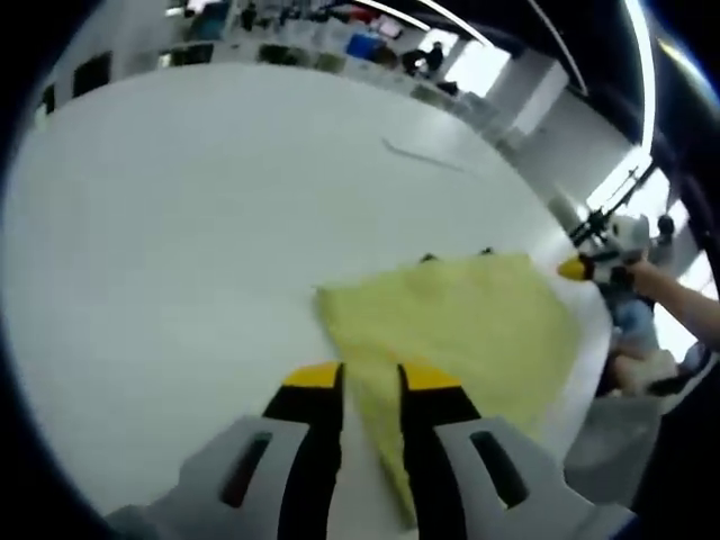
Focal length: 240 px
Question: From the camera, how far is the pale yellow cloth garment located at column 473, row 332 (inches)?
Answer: 8.5 inches

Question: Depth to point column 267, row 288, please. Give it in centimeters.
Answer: 17.0 centimeters

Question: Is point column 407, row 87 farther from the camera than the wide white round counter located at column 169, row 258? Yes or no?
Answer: yes

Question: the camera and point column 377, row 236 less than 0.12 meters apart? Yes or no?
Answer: no

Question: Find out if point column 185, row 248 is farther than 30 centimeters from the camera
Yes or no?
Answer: no

